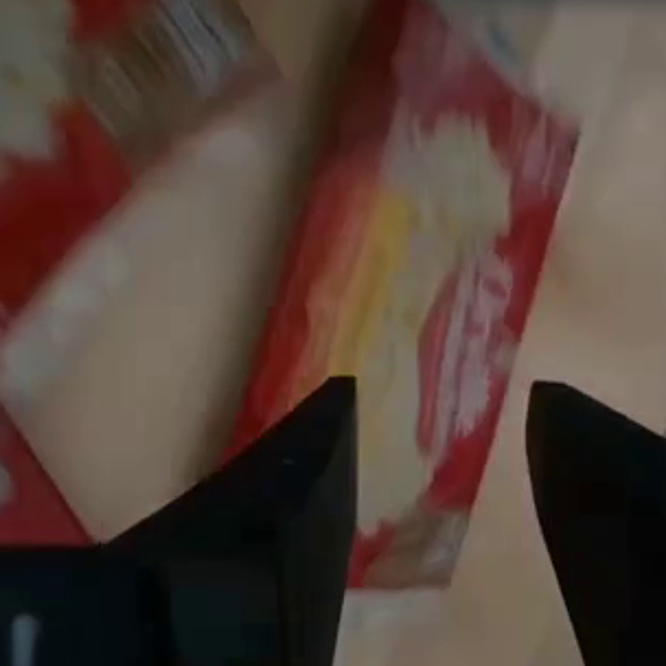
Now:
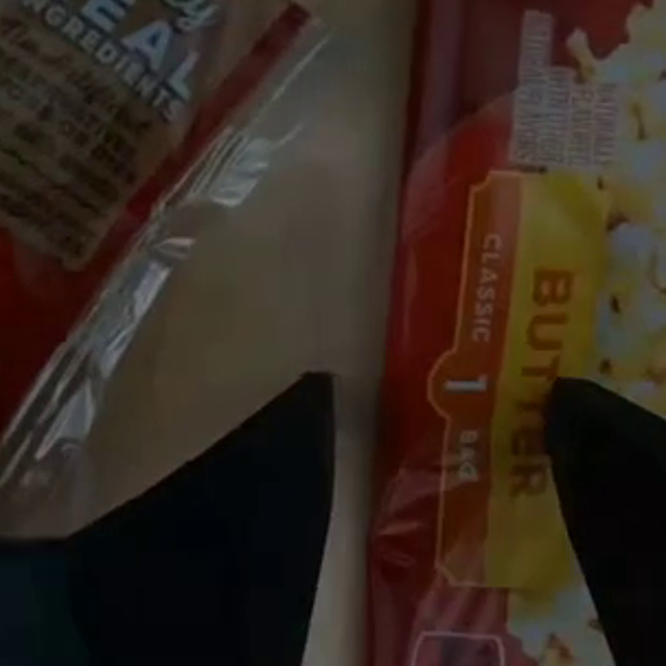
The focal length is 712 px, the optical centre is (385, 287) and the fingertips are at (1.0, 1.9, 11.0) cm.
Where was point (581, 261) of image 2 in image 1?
[393, 246]
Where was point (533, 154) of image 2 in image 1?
[391, 174]
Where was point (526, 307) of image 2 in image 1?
[370, 262]
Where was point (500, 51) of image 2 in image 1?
[386, 113]
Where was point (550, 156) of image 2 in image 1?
[396, 178]
